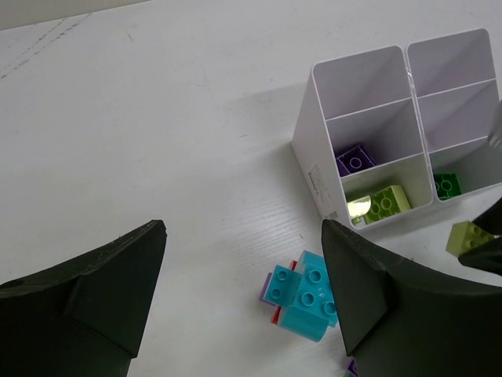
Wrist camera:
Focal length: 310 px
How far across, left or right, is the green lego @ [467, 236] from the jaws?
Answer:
Should be 21.1 centimeters to the right.
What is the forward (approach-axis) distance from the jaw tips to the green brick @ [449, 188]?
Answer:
Approximately 15.1 centimeters.
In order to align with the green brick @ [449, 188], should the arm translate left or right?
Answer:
My answer: right.
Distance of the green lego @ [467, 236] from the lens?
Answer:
29.0 centimeters or so.
